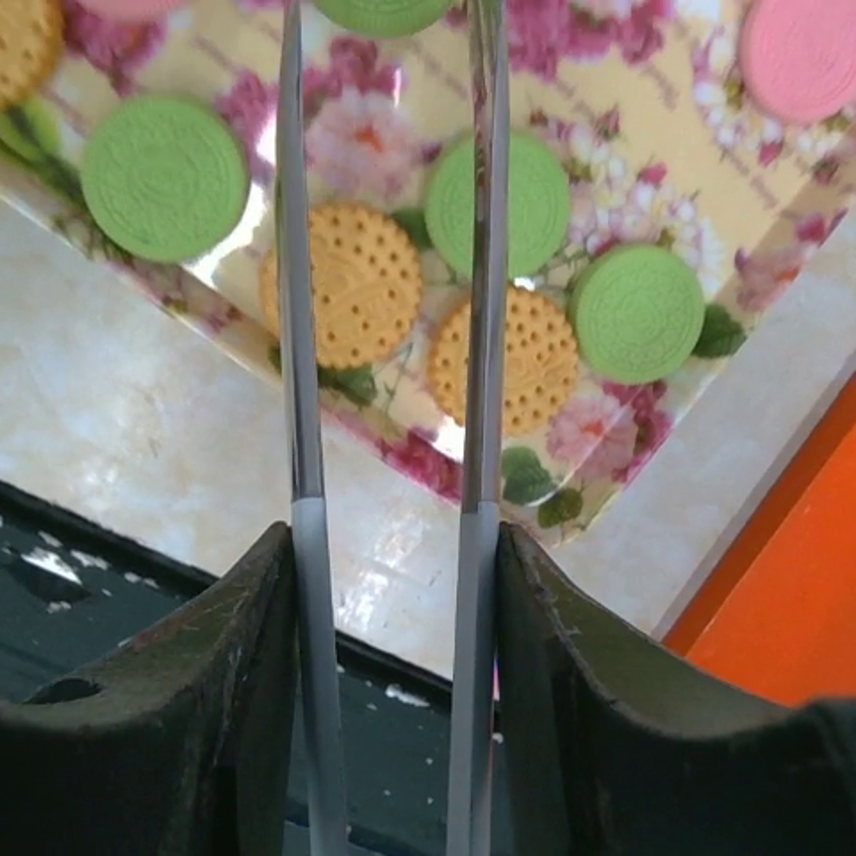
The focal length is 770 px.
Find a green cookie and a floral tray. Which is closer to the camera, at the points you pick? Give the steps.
Green cookie: at (164, 156), depth ≈ 21.1 cm
Floral tray: at (705, 179), depth ≈ 24.6 cm
Compare the depths: 21.1 < 24.6
Answer: green cookie
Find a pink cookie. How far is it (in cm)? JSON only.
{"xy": [810, 36], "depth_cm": 23.5}
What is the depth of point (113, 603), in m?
0.253
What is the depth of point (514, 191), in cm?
22.9
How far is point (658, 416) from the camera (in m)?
0.256
